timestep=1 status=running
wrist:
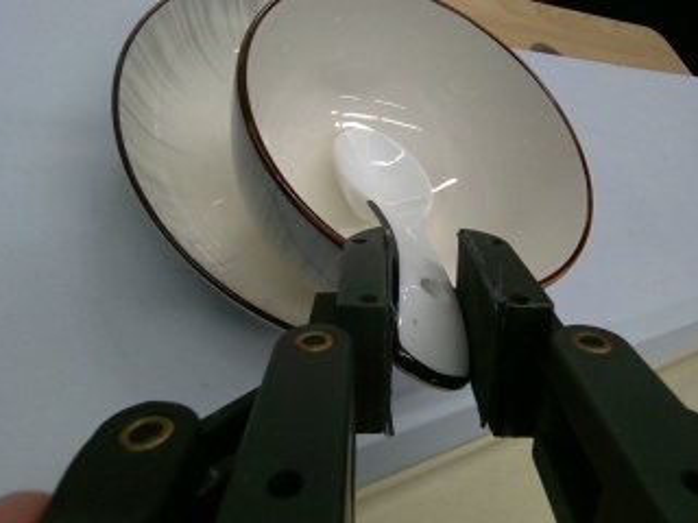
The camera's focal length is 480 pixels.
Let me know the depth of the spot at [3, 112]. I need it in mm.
~171mm

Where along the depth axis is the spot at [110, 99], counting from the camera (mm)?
~189mm

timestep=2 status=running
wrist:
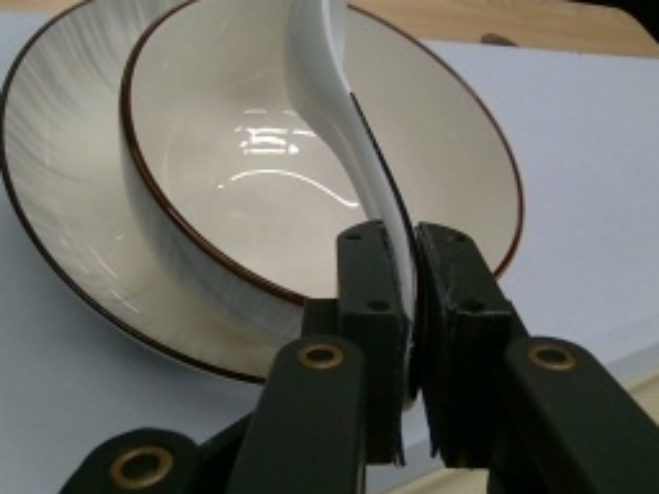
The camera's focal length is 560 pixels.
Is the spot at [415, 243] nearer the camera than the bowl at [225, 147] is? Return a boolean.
True

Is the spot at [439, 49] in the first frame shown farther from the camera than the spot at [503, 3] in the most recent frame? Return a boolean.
False

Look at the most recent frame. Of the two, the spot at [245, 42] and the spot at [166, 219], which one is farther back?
The spot at [245, 42]

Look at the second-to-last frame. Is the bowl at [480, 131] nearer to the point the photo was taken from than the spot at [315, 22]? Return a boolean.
False

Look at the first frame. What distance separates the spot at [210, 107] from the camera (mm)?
~183mm

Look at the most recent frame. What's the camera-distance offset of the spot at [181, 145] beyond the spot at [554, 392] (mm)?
~120mm

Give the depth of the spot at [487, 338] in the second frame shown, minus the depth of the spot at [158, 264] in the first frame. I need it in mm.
-84mm

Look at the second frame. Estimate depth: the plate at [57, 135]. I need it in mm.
~182mm

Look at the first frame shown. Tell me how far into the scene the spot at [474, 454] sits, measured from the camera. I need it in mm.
~168mm

